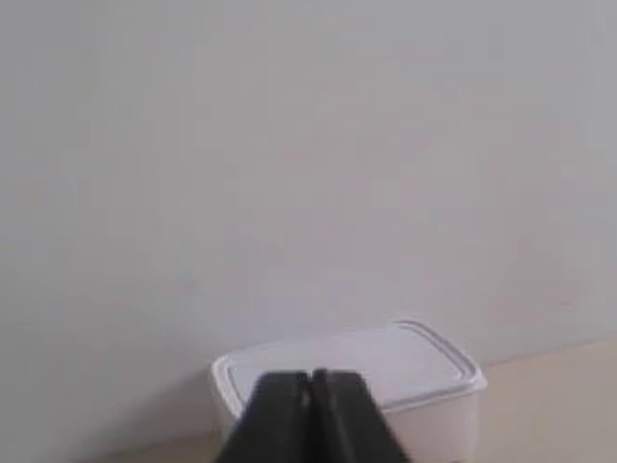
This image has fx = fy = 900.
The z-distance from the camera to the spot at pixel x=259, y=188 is 67.7 centimetres.
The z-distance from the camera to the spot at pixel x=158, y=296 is 67.8 centimetres.
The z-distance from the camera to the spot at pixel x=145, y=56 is 62.1 centimetres.
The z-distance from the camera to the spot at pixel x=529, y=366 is 79.0 centimetres.
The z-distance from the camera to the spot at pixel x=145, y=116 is 63.4 centimetres.
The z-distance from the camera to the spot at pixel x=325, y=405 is 10.5 centimetres.
